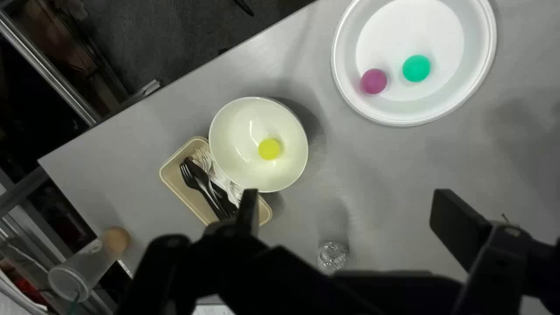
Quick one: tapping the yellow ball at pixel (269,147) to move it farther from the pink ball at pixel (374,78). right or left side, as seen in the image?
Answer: right
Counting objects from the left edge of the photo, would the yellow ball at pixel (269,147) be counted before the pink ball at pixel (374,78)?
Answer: yes
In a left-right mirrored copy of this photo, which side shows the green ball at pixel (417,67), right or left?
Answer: left
